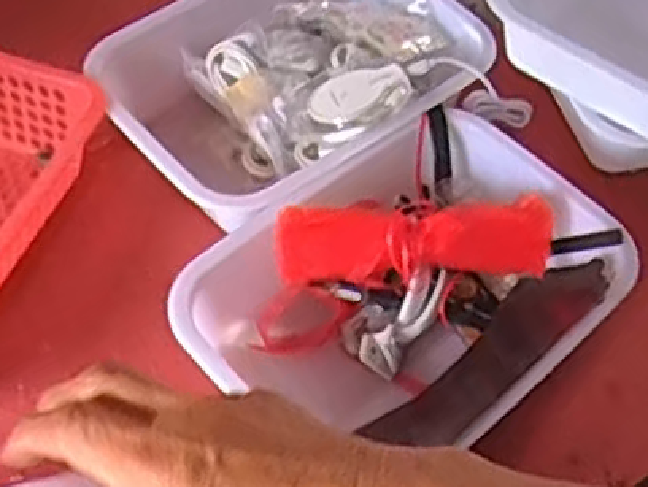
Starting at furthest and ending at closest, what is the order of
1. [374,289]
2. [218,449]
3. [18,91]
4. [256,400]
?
[18,91], [374,289], [256,400], [218,449]

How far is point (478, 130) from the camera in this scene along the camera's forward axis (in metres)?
0.72

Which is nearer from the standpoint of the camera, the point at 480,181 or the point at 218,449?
the point at 218,449

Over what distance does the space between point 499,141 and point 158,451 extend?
0.48 meters

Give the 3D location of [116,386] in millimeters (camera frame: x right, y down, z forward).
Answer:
(-70, 49, 326)

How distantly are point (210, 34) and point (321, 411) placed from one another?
329 millimetres

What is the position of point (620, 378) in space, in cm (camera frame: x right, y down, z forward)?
(21.6, 9.8, 68.5)

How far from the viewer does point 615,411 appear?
678 mm

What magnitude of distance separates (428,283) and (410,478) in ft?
1.27

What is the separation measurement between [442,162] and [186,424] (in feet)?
1.50

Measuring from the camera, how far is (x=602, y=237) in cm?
67.6

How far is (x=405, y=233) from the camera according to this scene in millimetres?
656

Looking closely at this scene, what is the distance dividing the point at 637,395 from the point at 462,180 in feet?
0.69

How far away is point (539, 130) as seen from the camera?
803mm

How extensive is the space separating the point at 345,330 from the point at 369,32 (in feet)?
0.84

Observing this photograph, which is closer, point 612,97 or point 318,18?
point 612,97

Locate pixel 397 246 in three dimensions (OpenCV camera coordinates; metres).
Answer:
(0.050, 0.002, 0.648)

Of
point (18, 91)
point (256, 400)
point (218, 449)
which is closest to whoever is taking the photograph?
point (218, 449)

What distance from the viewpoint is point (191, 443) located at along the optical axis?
11.69 inches

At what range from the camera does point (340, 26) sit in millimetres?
810

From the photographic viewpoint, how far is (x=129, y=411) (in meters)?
0.32

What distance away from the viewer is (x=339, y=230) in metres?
0.64
